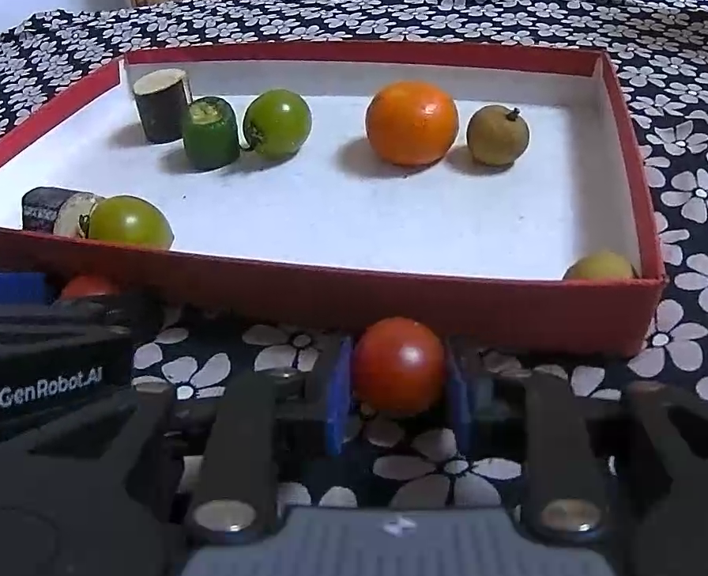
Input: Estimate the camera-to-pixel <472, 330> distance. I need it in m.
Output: 0.18m
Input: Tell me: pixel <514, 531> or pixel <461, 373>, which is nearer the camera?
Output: pixel <514, 531>
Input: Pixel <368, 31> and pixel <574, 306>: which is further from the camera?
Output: pixel <368, 31>
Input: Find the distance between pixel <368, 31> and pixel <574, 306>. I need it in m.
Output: 0.38m
